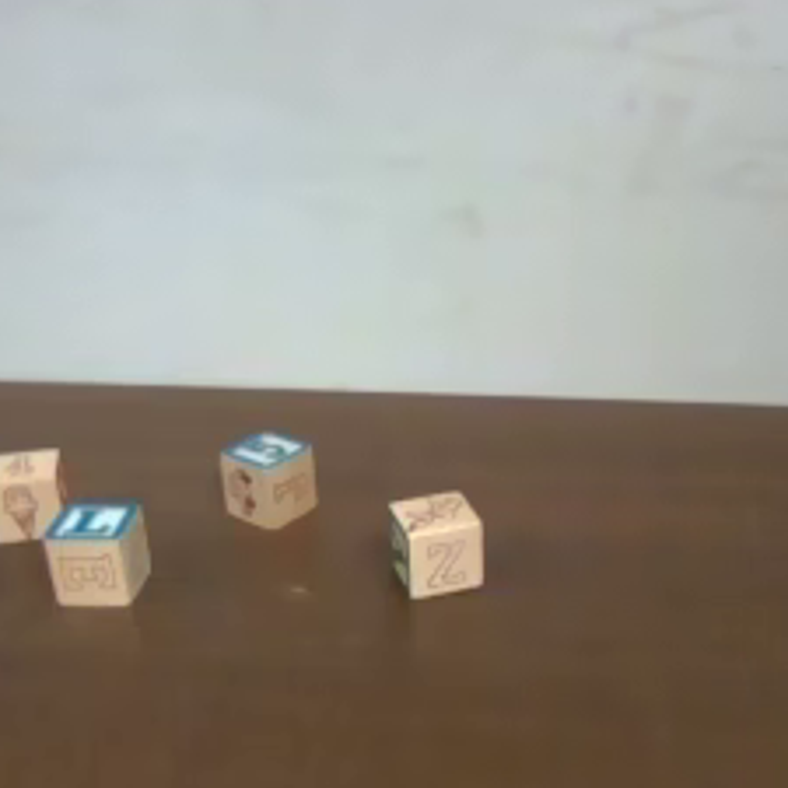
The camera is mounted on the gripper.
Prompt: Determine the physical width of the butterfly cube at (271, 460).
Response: Approx. 38mm

